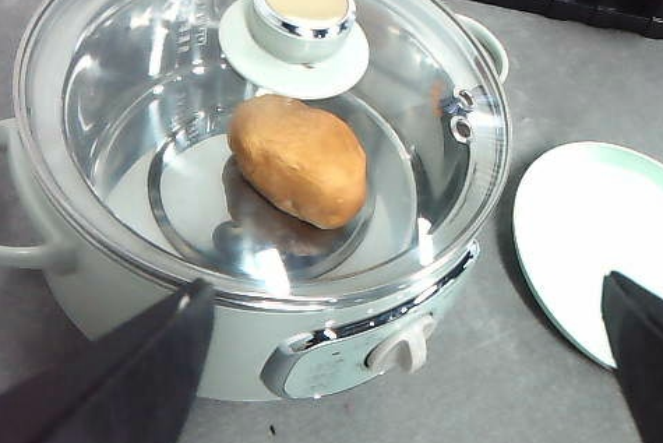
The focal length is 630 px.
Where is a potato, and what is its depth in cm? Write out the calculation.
Position in the image: (298, 154)
Edge pixels: (230, 127), (366, 189)
Size in the image = sqrt((366 - 230)^2 + (189 - 127)^2) = 149 px
True size ≈ 8.4 cm
Distance = focal length * true size / size in the image = 630 * 8.4 / 149 = 35.5 cm
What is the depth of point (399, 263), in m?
0.29
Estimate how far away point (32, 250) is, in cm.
25.8
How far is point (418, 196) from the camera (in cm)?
41.5
